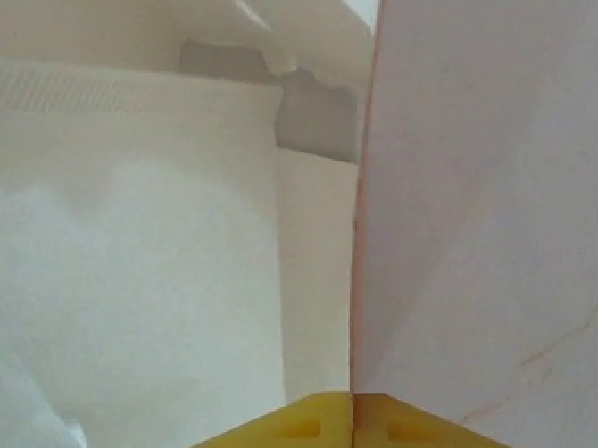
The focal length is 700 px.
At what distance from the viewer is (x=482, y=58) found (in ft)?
0.657

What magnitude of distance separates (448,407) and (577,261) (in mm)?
57

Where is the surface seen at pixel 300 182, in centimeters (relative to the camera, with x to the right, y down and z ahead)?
(0.1, -1.2, 19.7)

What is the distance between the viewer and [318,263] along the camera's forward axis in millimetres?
198

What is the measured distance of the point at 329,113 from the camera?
0.197m

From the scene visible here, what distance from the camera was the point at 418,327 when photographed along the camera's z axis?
200mm

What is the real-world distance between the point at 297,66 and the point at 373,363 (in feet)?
0.283

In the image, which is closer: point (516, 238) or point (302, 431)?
point (302, 431)

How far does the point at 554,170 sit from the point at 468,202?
0.093 feet

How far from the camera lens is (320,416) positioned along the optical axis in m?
0.084

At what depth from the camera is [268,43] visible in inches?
7.38

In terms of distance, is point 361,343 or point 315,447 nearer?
point 315,447

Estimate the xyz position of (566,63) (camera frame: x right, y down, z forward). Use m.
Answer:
(0.080, -0.048, 0.202)

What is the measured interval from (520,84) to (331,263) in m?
0.077

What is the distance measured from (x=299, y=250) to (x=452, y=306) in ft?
0.154

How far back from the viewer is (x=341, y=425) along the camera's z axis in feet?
0.267

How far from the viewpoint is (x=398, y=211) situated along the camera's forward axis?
19.9 centimetres

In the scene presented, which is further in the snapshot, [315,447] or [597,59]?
[597,59]

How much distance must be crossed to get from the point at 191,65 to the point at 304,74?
31mm

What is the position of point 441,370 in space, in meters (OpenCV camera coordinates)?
(0.041, 0.042, 0.201)

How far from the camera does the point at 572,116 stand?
20.3cm
